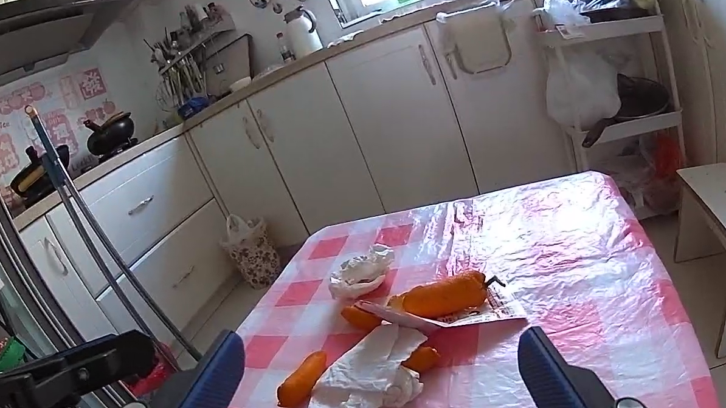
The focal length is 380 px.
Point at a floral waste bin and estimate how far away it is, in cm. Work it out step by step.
Pixel: (252, 250)
Endpoints: (233, 261), (269, 236)
Apparent span = sqrt((269 - 233)^2 + (261 - 236)^2) = 44 px
Physical span ≈ 18.6 cm
Depth = focal length * physical span / apparent span = 380 * 18.6 / 44 = 160.6 cm
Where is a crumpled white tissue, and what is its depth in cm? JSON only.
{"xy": [360, 274], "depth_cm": 42.9}
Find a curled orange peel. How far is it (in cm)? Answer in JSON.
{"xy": [301, 379], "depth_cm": 31.6}
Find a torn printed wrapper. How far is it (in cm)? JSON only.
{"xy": [494, 311], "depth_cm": 33.3}
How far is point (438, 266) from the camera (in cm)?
43.9
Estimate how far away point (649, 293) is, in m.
0.26
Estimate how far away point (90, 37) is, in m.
1.30
